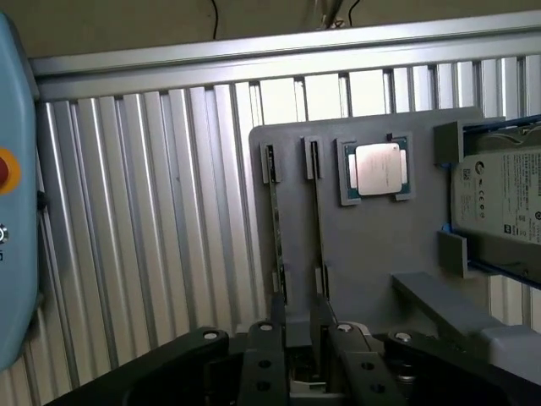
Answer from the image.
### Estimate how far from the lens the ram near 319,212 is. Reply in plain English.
The camera depth at the ram near 319,212 is 292 mm.

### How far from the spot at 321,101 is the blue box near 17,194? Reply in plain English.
The Euclidean distance from the blue box near 17,194 to the spot at 321,101 measures 259 mm.

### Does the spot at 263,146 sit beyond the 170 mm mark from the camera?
Yes

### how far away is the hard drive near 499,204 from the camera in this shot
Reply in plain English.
Along the camera's viewing axis, the hard drive near 499,204 is 233 mm out.

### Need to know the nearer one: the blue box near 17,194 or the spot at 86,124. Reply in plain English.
Comparing the blue box near 17,194 with the spot at 86,124, the nearer to the camera is the blue box near 17,194.

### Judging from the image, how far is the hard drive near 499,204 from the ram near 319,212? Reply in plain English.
Between the hard drive near 499,204 and the ram near 319,212, the distance is 133 mm.

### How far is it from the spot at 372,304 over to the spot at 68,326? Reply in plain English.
The 3D distance between the spot at 372,304 and the spot at 68,326 comes to 286 mm.

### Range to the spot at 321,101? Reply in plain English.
The spot at 321,101 has a depth from the camera of 296 mm.

